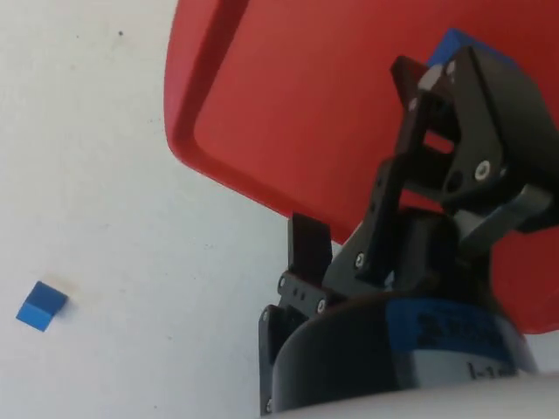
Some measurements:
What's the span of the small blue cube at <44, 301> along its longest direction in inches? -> 2 inches
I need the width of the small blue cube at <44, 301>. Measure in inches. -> 1 inch
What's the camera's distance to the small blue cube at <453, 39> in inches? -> 13 inches
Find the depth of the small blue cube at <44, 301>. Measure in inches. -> 20 inches
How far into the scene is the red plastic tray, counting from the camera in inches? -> 15 inches
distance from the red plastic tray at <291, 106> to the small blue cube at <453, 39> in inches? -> 4 inches
